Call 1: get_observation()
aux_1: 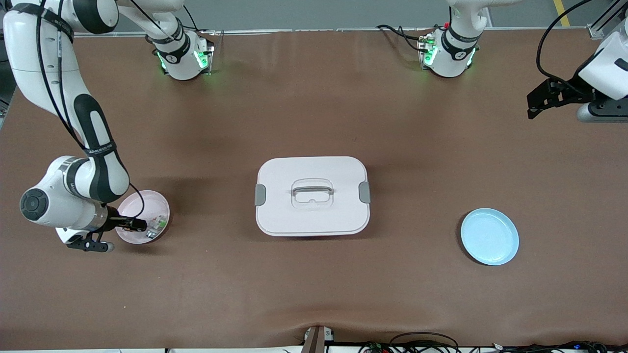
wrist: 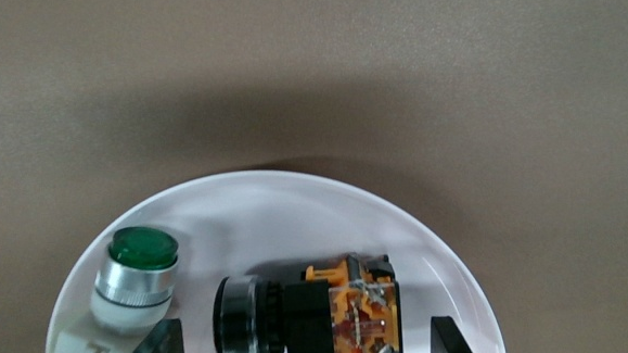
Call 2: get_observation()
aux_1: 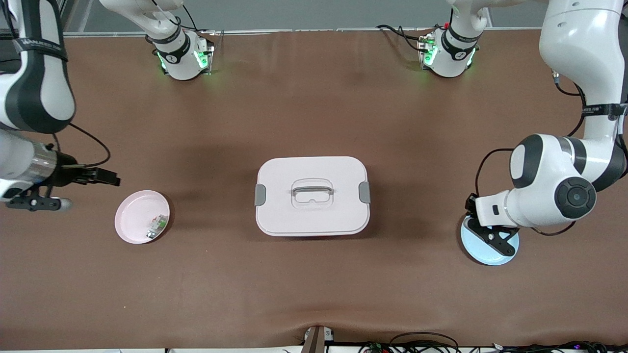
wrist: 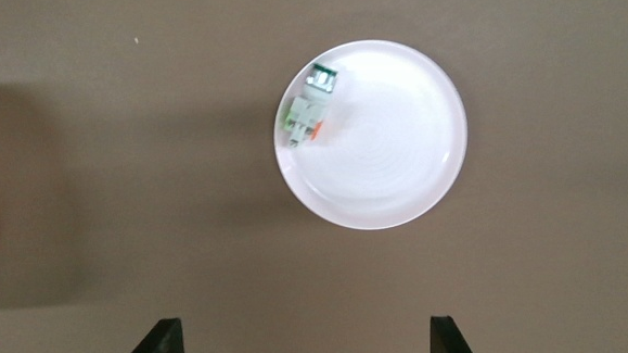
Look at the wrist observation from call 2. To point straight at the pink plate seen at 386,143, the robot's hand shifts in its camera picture up.
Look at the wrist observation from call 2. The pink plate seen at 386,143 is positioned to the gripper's right.
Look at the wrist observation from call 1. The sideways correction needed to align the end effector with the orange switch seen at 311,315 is 0.1 inches to the right.
